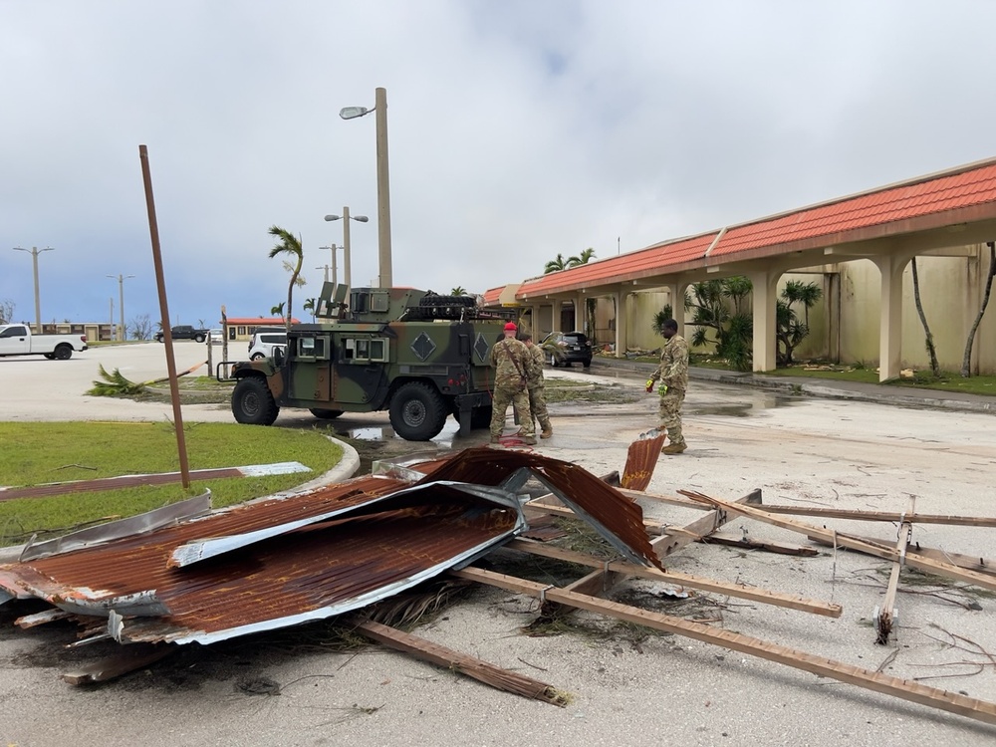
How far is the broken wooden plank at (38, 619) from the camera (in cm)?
374.8
